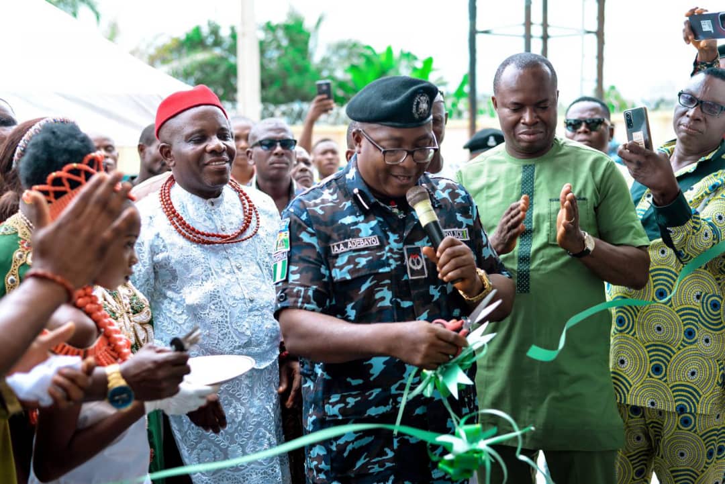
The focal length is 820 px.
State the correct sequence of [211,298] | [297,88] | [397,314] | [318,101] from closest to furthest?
[397,314] → [211,298] → [318,101] → [297,88]

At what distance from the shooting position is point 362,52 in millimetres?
31891

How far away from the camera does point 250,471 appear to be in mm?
3557

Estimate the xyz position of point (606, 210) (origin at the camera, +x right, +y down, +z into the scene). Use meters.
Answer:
(1.08, -0.14, 3.60)

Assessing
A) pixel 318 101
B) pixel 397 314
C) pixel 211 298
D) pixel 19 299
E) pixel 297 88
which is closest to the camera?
pixel 19 299

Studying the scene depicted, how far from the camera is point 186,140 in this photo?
12.0ft

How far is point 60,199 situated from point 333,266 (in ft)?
3.14

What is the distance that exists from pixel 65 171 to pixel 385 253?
109cm

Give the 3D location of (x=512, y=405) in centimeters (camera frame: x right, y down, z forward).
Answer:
(66, 72, 360)

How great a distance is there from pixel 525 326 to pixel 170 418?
1.60 metres

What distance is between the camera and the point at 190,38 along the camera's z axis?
3391cm

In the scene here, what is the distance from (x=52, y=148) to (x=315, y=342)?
985mm

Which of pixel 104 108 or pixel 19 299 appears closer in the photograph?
pixel 19 299

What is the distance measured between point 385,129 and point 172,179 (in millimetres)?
1437

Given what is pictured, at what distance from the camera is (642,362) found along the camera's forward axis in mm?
3812

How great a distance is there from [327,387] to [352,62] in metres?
32.3

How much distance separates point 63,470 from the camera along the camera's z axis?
2.28 m

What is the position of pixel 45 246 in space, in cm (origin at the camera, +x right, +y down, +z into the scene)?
(-67, 1, 172)

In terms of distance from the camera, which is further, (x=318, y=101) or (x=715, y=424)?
(x=318, y=101)

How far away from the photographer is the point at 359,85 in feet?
87.7

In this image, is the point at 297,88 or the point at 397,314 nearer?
the point at 397,314

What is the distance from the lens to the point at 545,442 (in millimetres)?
3537

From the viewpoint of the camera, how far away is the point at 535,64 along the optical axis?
142 inches
